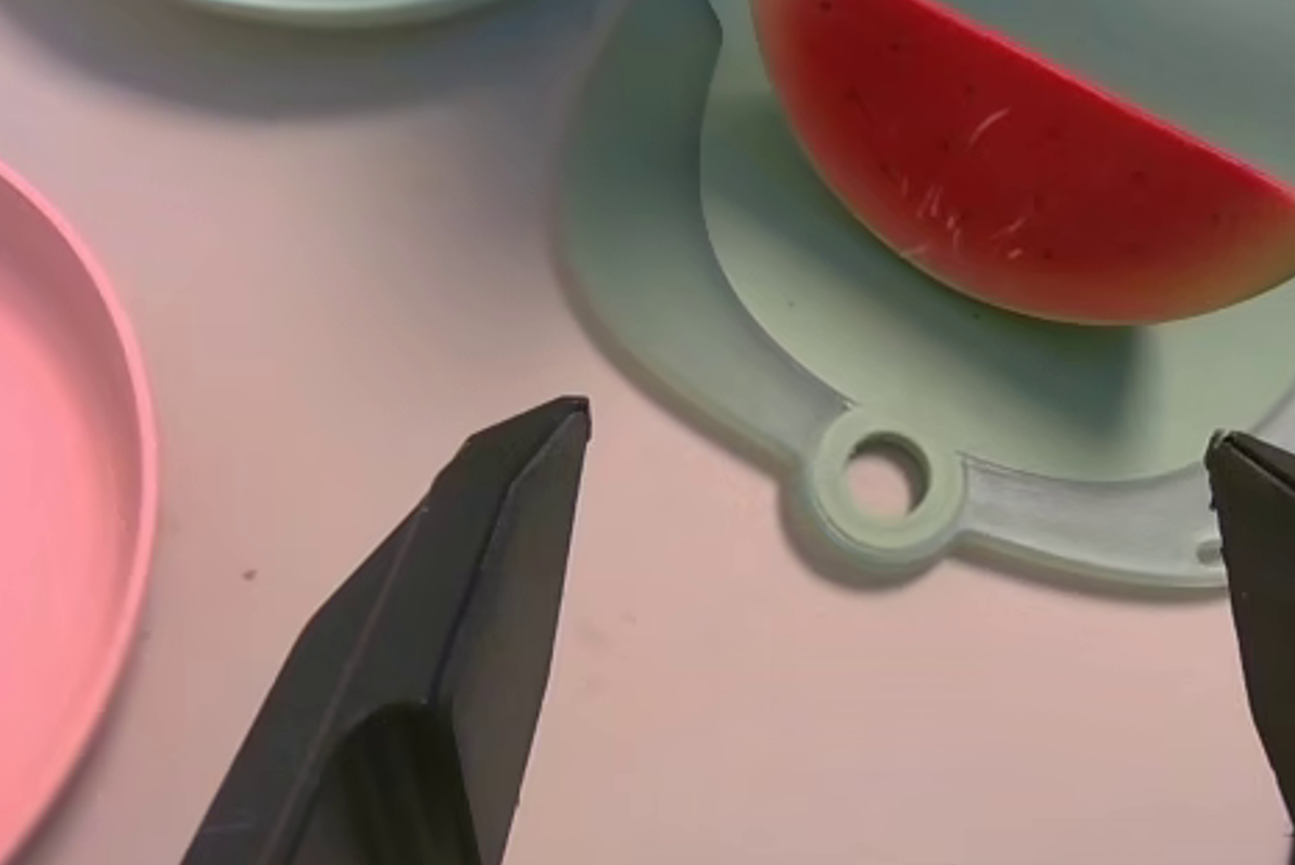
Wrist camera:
**If the hand sits mid-frame, which side of it, left or right, has more room to spare because of the red watermelon wedge?**
Left

**If we cropped this photo down to only its right half, would the red watermelon wedge still be in it?**
Yes

